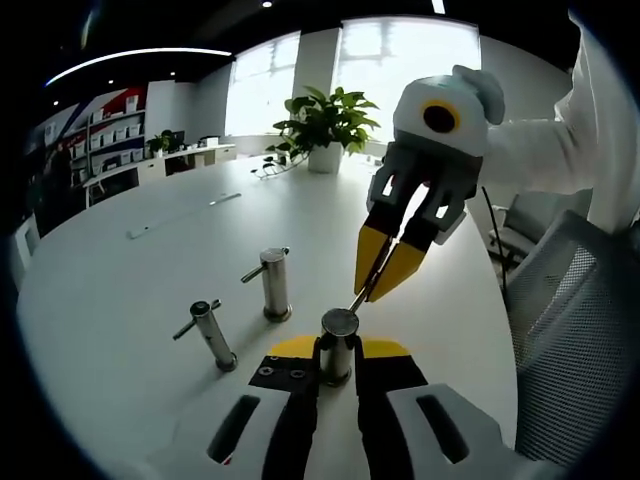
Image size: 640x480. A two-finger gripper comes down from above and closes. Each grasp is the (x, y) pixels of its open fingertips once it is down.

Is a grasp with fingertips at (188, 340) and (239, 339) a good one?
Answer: Yes

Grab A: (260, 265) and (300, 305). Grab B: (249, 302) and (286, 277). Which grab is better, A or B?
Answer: A

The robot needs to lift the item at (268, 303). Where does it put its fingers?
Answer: [[241, 287], [306, 289]]

